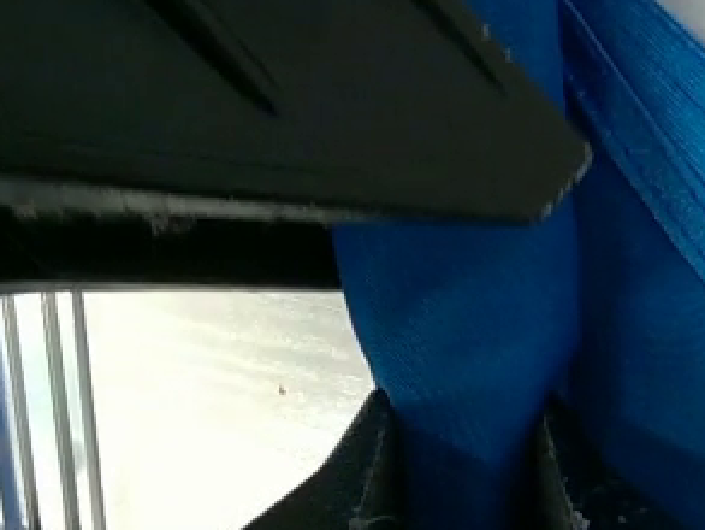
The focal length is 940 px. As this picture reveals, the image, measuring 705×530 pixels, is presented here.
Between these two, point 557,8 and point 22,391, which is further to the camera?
point 22,391

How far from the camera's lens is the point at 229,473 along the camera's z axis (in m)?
0.230

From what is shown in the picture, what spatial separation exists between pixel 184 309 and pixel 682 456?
5.45 inches

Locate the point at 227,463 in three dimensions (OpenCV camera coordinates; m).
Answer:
(-0.029, 0.048, 0.230)

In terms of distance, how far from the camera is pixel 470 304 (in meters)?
0.126

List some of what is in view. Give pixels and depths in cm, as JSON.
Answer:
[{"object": "roll", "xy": [463, 319], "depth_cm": 12.6}]

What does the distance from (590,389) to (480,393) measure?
0.021 meters

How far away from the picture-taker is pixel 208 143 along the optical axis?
0.094 metres

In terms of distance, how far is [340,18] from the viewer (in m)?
0.100

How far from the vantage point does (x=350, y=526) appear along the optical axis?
0.315 feet

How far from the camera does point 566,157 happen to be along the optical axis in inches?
4.15

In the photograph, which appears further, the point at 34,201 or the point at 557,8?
the point at 557,8

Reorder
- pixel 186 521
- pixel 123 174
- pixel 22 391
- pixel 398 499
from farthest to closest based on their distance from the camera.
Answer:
pixel 22 391
pixel 186 521
pixel 398 499
pixel 123 174

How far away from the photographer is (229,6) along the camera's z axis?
3.83 inches

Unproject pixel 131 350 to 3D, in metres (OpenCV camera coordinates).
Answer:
(-0.058, 0.023, 0.258)

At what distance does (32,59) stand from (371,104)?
0.106ft

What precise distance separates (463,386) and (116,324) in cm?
15.7

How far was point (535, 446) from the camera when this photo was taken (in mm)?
131
